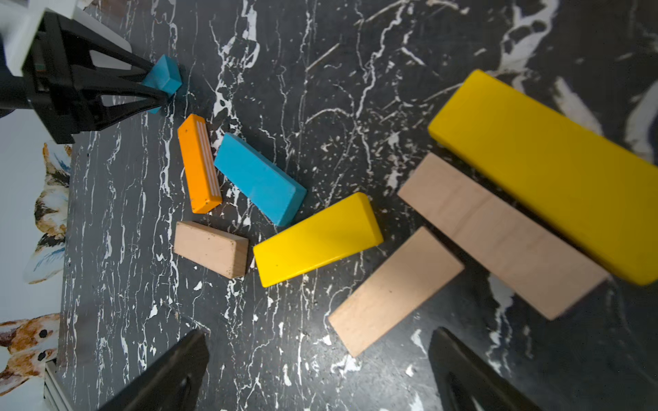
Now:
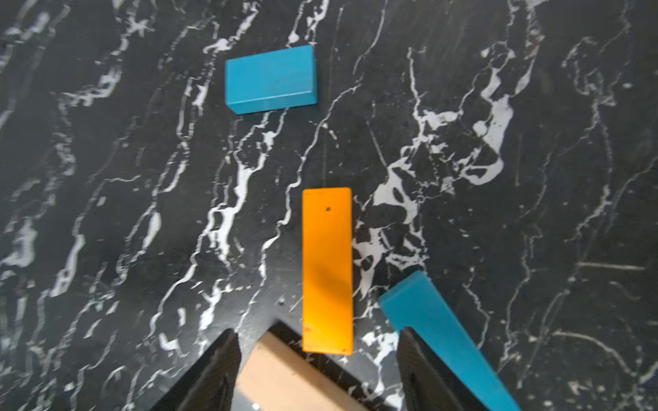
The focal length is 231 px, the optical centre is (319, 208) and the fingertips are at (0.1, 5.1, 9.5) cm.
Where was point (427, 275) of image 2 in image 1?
[243, 136]
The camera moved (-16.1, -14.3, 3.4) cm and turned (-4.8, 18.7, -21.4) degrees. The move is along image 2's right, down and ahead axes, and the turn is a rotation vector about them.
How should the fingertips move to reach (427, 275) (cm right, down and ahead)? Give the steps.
In image 1: (243, 136)
Lens distortion: small
With the camera's turn undone = (243, 136) rotated by (4.8, -18.7, 21.4) degrees = (188, 57)
Shift in x = 188 − 427 = -239 px
Pixels from centre = 188 − 319 = -131 px
Depth = (focal length × move right − pixels from centre × move ahead) / shift = (231 × (-16.1) − (-131) × 3.4) / (-239) = (-3719.1 − (-445.4)) / (-239) = -3273.7 / (-239) = 13.7 cm
Right of the camera ≈ 6.5 cm
Down from the camera ≈ 3.7 cm
Offset = (right, down, depth) − fingertips = (6.5, 3.7, 13.7) − (0.1, 5.1, 9.5) = (6.4, -1.4, 4.2) cm
Is that point where the fingertips would close? no
